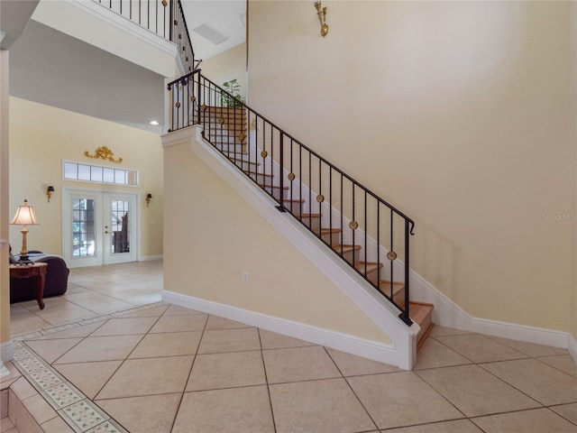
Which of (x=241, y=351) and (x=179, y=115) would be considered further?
(x=179, y=115)

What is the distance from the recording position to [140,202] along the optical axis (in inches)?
303

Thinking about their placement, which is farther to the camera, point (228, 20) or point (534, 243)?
point (228, 20)

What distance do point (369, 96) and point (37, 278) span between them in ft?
15.3

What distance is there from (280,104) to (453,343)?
3522 mm

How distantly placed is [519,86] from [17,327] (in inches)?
210

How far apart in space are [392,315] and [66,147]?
7446 mm

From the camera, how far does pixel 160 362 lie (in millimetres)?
2123

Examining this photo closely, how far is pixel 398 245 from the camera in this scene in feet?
10.2

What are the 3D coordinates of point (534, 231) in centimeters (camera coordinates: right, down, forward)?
(218, 13, 248)

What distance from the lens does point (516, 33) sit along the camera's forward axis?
2.56 metres

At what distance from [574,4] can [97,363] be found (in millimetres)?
4722

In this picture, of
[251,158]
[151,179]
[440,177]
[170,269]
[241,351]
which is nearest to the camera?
[241,351]

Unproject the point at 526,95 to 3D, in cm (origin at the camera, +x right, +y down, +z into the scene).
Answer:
(214, -109, 252)

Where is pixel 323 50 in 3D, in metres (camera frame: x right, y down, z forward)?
(0.46, -2.18, 3.69)

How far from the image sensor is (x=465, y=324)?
9.07ft

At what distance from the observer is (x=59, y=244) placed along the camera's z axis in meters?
6.18

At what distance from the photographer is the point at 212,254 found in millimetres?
3189

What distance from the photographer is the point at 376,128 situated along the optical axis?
3.27 meters

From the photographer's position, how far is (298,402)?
167cm

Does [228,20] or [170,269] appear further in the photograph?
[228,20]

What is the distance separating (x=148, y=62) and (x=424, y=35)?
3436 millimetres

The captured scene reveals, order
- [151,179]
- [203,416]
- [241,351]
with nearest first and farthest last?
[203,416] → [241,351] → [151,179]
